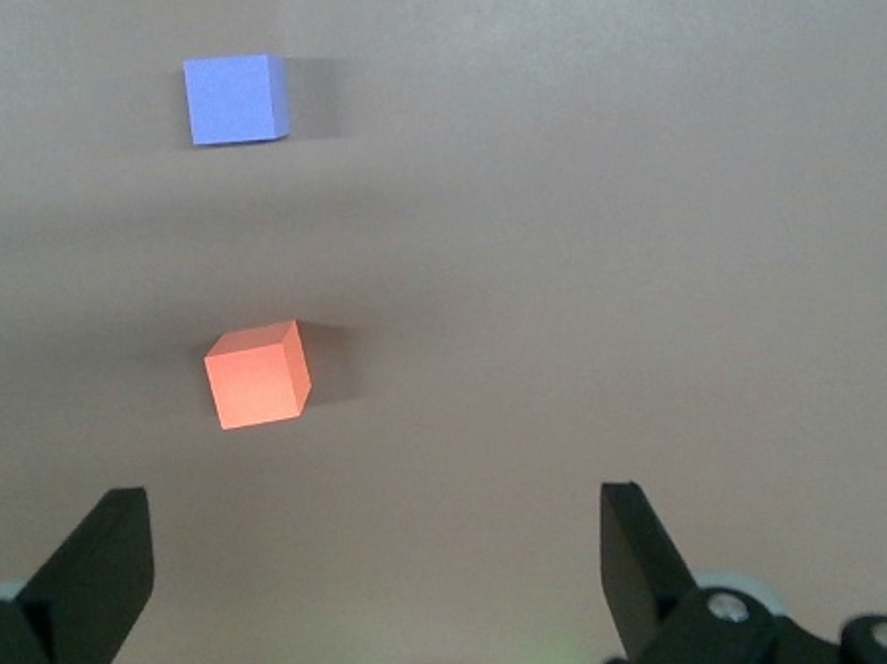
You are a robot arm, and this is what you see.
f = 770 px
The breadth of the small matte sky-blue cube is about seven centimetres.
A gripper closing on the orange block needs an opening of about seven centimetres.
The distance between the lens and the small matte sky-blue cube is fifty-four centimetres.
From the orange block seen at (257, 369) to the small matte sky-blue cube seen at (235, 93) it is twenty-one centimetres.
